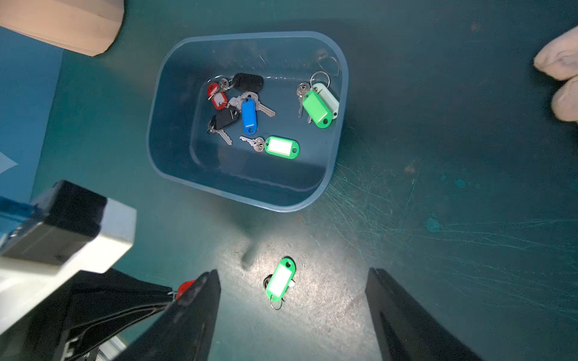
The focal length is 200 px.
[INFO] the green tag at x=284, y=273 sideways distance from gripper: 1 centimetre to the left
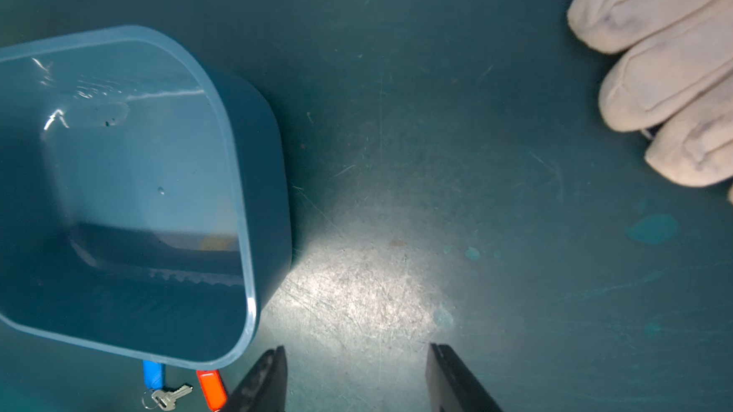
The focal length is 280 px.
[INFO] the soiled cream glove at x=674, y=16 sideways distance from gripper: 13 centimetres to the right
